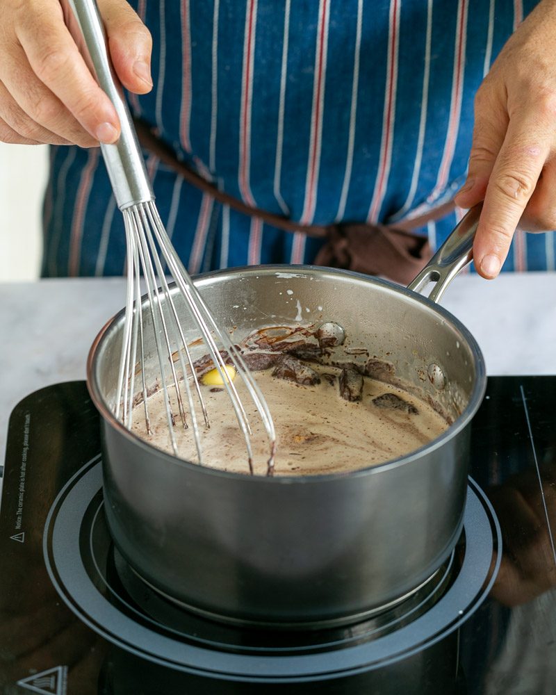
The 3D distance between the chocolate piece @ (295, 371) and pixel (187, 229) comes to 21.1cm.
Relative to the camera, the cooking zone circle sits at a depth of 54.0cm.
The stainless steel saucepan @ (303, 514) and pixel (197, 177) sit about 38.5cm from each other.
